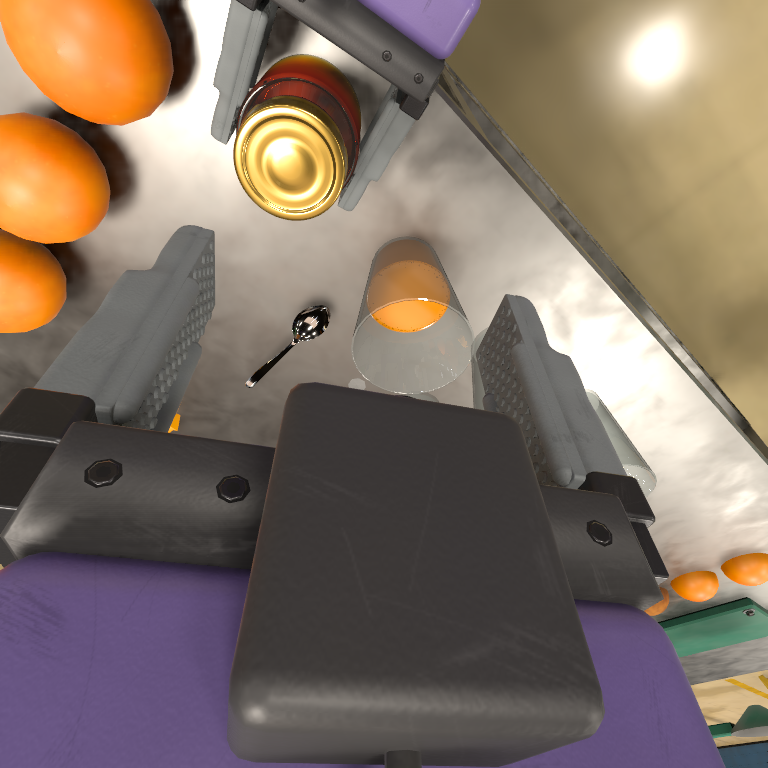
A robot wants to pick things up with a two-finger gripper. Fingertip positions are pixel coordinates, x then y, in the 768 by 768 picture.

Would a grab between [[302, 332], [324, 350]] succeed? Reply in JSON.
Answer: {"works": false, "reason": "finger_hits_object"}

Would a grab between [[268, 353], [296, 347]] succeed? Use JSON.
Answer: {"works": false, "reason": "slips"}

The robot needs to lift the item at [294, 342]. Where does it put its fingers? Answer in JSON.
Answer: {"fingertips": [[277, 334], [301, 349]]}

